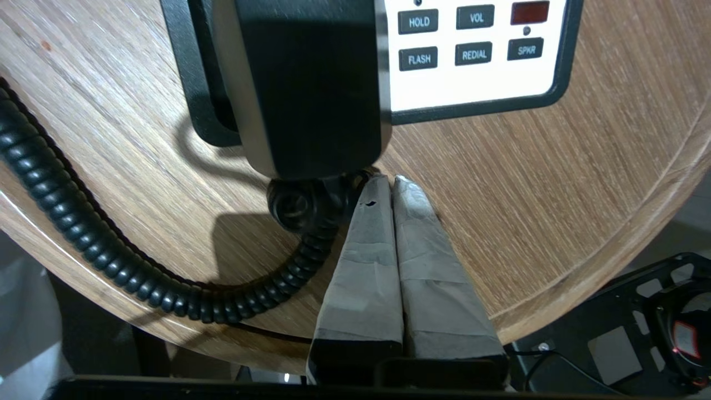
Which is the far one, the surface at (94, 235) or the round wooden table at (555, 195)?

round wooden table at (555, 195)

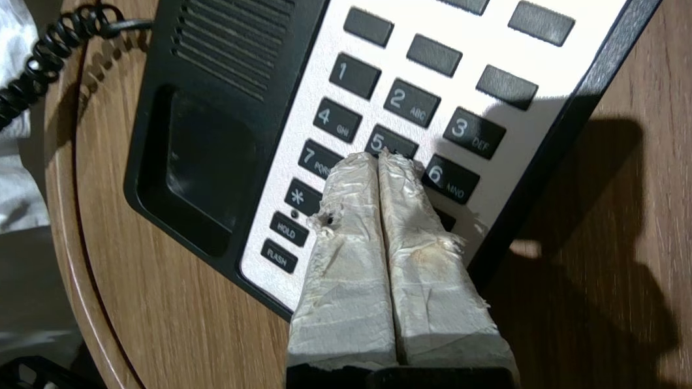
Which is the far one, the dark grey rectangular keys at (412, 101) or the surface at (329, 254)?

dark grey rectangular keys at (412, 101)

